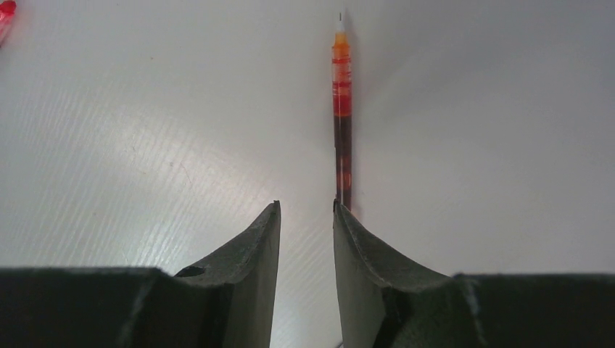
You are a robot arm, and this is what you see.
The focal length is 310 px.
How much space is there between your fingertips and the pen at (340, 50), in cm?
8 cm.
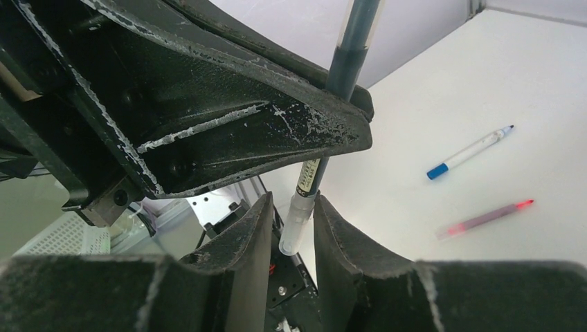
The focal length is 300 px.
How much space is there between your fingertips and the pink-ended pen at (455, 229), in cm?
38 cm.
